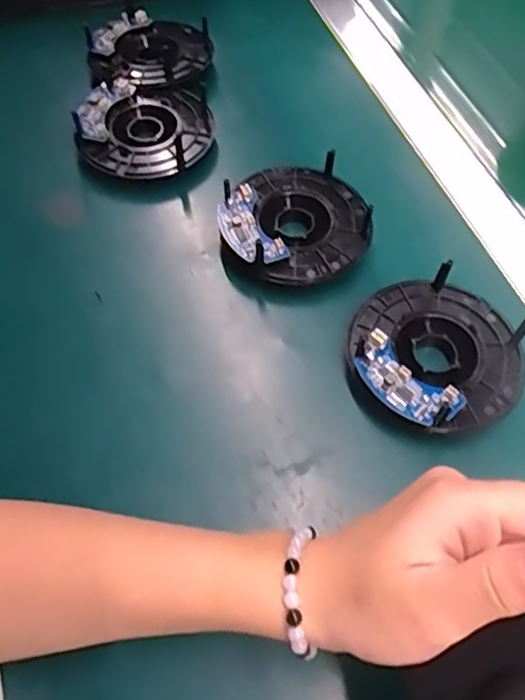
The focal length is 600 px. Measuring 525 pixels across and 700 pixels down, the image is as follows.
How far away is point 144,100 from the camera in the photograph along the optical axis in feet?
1.491

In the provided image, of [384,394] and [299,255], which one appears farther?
[299,255]

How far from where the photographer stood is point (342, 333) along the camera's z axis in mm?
368

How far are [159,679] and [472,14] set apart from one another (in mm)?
1114

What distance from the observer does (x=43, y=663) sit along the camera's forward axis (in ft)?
0.885

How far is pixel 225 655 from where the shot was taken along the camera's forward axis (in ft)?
0.961

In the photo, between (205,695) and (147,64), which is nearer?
(205,695)

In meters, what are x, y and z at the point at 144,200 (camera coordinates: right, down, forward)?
(-0.088, -0.111, 0.438)

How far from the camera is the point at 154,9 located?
501 mm

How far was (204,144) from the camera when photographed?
0.438m

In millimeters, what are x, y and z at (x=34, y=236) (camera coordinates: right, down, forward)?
(-157, -79, 411)

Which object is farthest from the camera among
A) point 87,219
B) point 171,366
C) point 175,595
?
point 87,219

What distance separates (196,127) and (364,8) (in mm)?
401

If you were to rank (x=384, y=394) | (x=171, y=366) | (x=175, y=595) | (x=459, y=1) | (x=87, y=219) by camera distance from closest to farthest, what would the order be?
(x=175, y=595)
(x=384, y=394)
(x=171, y=366)
(x=87, y=219)
(x=459, y=1)

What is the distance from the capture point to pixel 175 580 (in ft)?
0.784

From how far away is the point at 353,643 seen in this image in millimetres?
211

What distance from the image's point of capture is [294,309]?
38.1 centimetres

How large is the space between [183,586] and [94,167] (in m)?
0.310

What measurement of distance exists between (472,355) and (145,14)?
0.396 metres

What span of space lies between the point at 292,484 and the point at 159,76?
0.336 m

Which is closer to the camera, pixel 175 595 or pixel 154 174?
pixel 175 595

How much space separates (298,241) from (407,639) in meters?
0.262

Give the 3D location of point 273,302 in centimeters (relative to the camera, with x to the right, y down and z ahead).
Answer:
(0.7, -3.1, 38.8)
